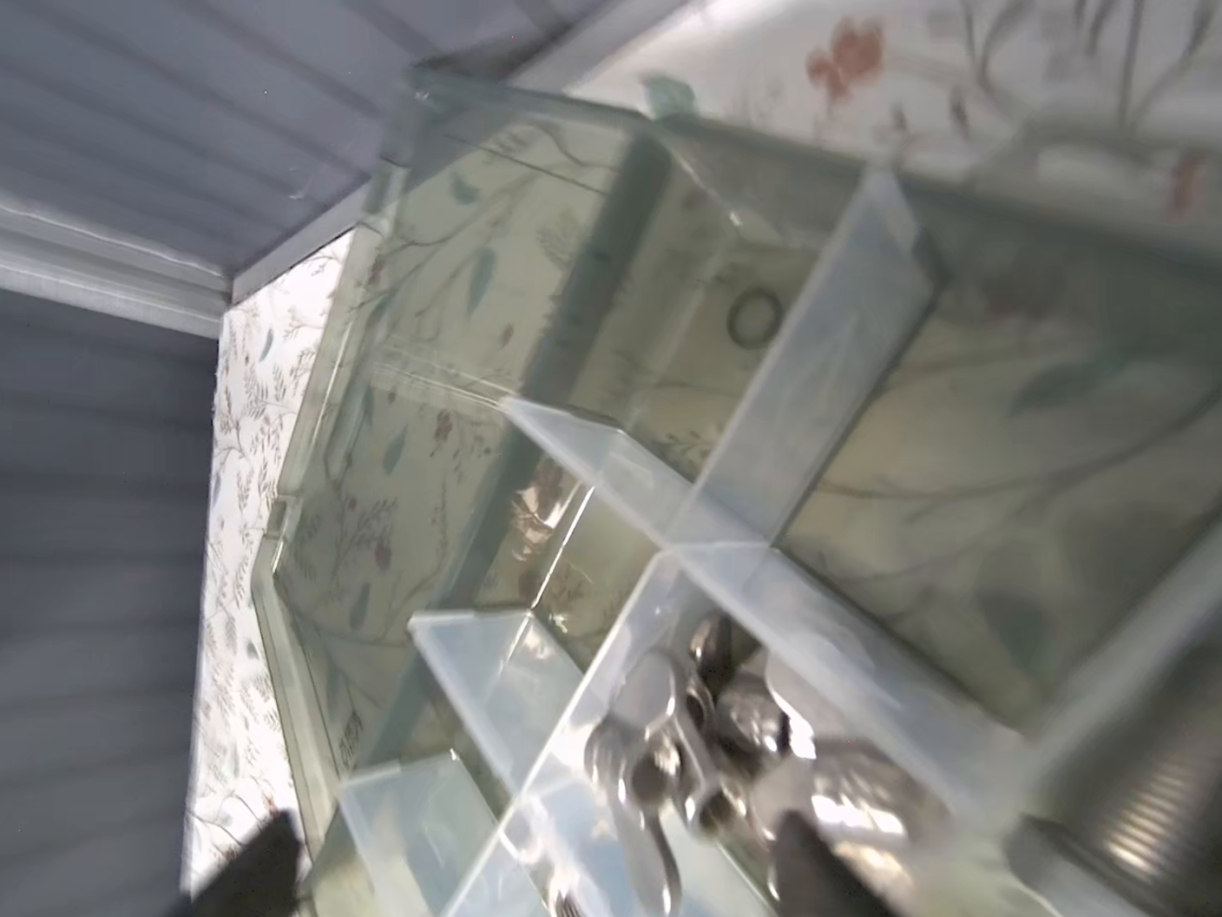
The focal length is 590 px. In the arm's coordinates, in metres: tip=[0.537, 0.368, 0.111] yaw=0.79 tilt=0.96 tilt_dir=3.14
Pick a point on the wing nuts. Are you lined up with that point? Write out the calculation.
Wing nuts: at (673, 749)
Where the gripper would land if lowered straight down: (711, 768)
Gap right in the picture ~ -0.008 m
Gap up in the picture ~ 0.003 m
Picture right, in the arm's axes = (cos(yaw), sin(yaw)) = (cos(0.79), sin(0.79)) = (0.704, 0.710)
Picture up, in the arm's axes = (-sin(yaw), cos(yaw)) = (-0.710, 0.704)
Move = gap right * picture right + gap up * picture up = -0.008 * (0.704, 0.710) + 0.003 * (-0.710, 0.704) = (-0.008, -0.004) m
Target = tip + move = (0.537, 0.368) + (-0.008, -0.004) = (0.529, 0.364) m
Length of the move = sqrt((-0.008)**2 + (-0.004)**2) = 0.009 m
Lined up (within 0.02 m)? 0.009 < 0.02, so yes
